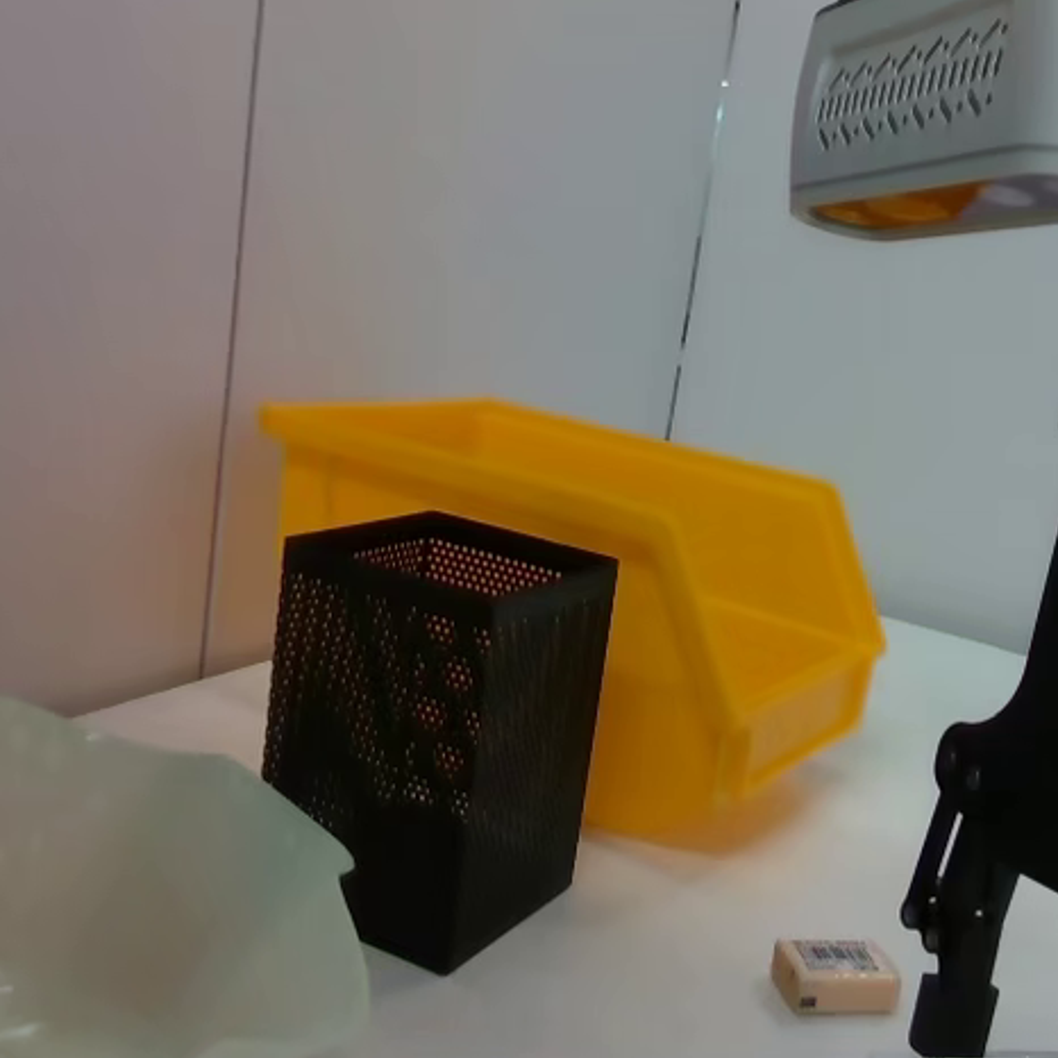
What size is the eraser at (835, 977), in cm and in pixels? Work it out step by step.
True span ≈ 3.6 cm
Opposite edges: (773, 977), (897, 977)
Span in the image = 897 - 773 = 124 px
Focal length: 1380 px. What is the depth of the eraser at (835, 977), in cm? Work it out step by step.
Distance = focal length × true span / span in the image = 1380 × 3.6 / 124 = 40.1 cm
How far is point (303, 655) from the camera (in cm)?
39.1
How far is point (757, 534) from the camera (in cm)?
58.1
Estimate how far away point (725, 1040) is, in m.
0.38
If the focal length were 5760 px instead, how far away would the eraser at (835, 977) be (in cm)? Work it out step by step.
Distance = focal length × true span / span in the image = 5760 × 3.6 / 124 = 167.2 cm
